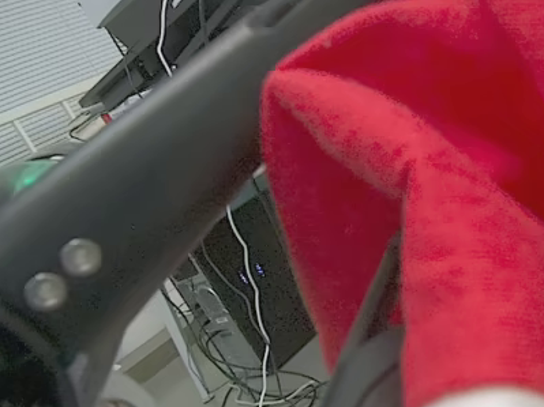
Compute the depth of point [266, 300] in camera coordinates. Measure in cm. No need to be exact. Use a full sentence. Point [266, 300] is at a depth of 206 centimetres.
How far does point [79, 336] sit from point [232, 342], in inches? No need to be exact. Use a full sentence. A string stretched from point [232, 342] to point [79, 336] would measure 78 inches.
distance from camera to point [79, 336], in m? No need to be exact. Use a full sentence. The z-distance from the camera to point [79, 336] is 0.10 metres.
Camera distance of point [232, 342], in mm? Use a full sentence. The estimated depth of point [232, 342] from the camera is 2049 millimetres.
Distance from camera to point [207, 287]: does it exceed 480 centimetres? no
